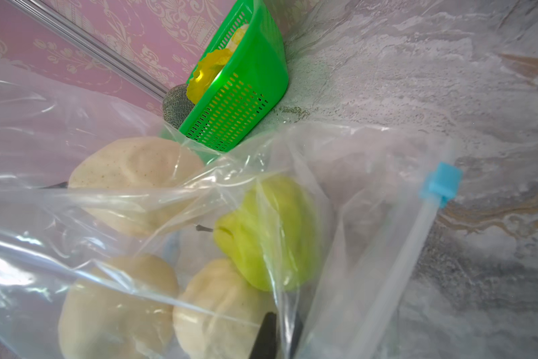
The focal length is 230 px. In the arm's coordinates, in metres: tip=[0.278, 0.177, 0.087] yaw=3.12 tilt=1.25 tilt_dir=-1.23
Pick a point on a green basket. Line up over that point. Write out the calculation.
Green basket: pixel (248, 87)
Going straight down, the gripper lands at: (374, 342)
Offset right in the picture ≈ -0.080 m
Offset up in the picture ≈ 0.290 m
Picture right, in the arm's axes = (cos(yaw), sin(yaw)) = (cos(3.12), sin(3.12)) = (-1.000, 0.022)
Picture up, in the arm's axes = (-sin(yaw), cos(yaw)) = (-0.022, -1.000)
Move = offset right × picture right + offset up × picture up = -0.080 × (-1.000, 0.022) + 0.290 × (-0.022, -1.000) = (0.074, -0.292) m
New position = tip + move = (0.278, 0.177) + (0.074, -0.292) = (0.352, -0.115) m
Length of the move = √(0.074² + (-0.292)²) = 0.301 m
Lined up to begin with (within 0.02 m)? 0.301 ≥ 0.02, so no
